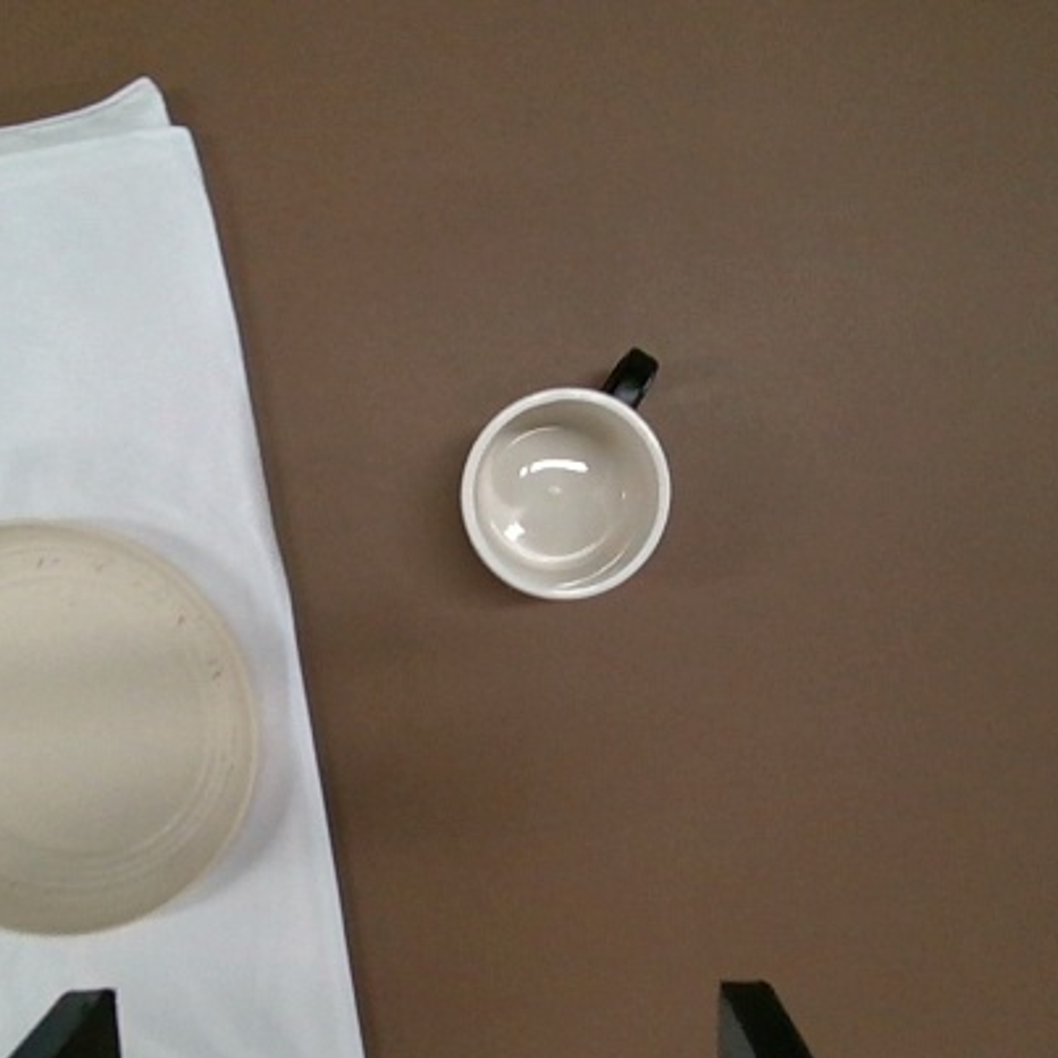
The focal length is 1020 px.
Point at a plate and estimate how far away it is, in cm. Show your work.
Position in the image: (45, 728)
Endpoints: (44, 523), (44, 930)
Size in the image = 930 − 523 = 407 px
Real size ≈ 22.4 cm
Depth = focal length × real size ÷ size in the image = 1020 × 22.4 ÷ 407 = 56.1 cm
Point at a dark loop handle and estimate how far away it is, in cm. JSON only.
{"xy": [628, 381], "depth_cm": 51.0}
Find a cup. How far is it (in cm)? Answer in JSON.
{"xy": [565, 473], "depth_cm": 54.7}
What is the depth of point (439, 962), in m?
0.59
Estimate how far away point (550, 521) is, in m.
0.55
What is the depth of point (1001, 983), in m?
0.59
